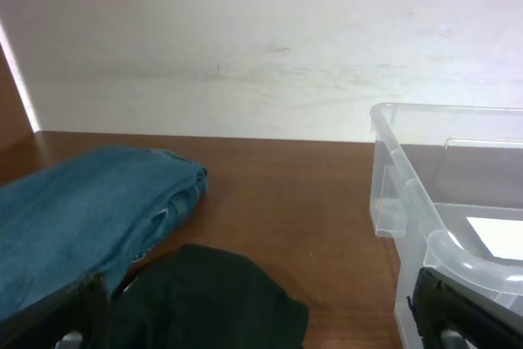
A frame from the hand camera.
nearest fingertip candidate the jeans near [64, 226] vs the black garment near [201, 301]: black garment
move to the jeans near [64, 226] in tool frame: 0.192 m left, then 0.103 m down, then 0.176 m forward
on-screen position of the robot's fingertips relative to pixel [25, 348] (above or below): above
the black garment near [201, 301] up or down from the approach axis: down
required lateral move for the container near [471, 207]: right
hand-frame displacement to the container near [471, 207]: 0.272 m right, then 0.147 m down, then 0.281 m forward
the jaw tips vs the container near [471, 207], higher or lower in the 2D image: lower
